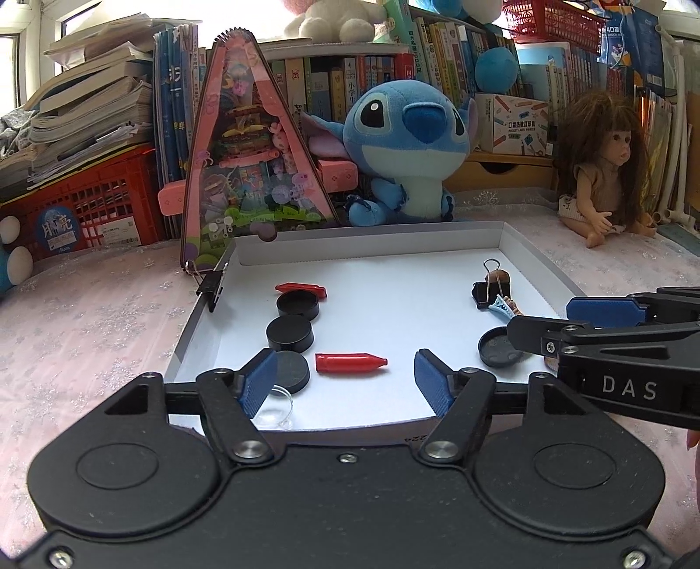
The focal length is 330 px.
Prompt: How wide must the gripper open to fit around the black disc near x=290, y=332?
Response: Approximately 3.4 cm

Prompt: If you measured from the camera, would the shallow white cardboard tray near x=397, y=285 or the black disc near x=290, y=332 be closer?
Response: The black disc

Prompt: Estimate how far from the lens the red crayon near x=327, y=362 is.
Response: Approximately 20.8 cm

